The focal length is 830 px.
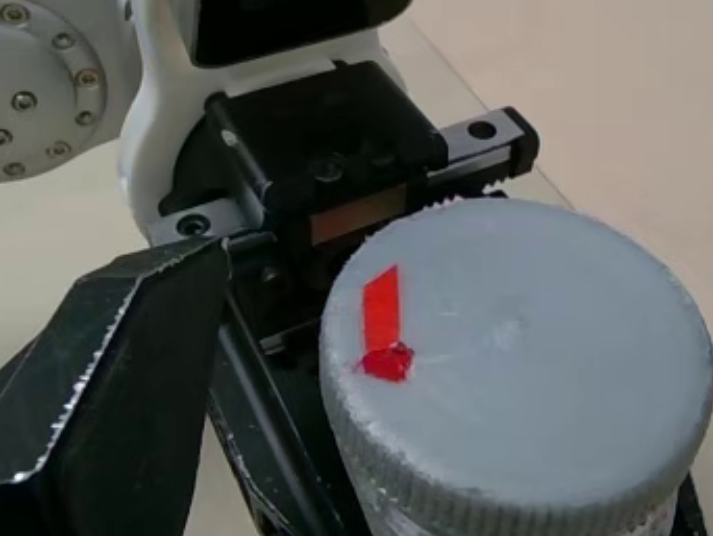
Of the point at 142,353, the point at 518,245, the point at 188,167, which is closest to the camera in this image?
the point at 142,353

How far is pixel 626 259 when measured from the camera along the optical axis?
10.7 cm

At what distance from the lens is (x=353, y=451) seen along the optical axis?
98 mm

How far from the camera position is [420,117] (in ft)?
0.499

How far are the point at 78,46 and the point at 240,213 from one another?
0.257 feet

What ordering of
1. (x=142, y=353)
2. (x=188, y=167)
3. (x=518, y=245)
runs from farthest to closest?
(x=188, y=167)
(x=518, y=245)
(x=142, y=353)

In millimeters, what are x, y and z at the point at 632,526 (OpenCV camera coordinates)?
(31, 29, 93)

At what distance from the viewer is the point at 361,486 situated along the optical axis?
0.104 meters

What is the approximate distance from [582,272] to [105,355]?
0.203 feet

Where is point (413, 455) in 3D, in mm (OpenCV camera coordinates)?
(6, 20, 91)

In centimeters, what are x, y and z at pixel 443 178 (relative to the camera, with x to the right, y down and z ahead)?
(1.7, -1.7, 15.7)

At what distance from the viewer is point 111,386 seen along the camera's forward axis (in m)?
0.069

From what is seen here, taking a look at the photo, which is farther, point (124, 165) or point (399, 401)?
point (124, 165)

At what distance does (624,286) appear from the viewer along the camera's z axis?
10.4 cm

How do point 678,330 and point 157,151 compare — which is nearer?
point 678,330

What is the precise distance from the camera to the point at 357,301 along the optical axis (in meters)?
0.104

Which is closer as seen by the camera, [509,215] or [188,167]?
[509,215]

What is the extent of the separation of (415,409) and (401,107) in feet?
0.243

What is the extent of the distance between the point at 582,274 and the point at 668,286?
0.43 inches

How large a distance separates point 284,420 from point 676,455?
0.059m

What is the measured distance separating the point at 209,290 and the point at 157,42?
6.9 centimetres

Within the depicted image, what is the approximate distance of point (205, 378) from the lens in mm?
91

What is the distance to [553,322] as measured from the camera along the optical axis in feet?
0.331
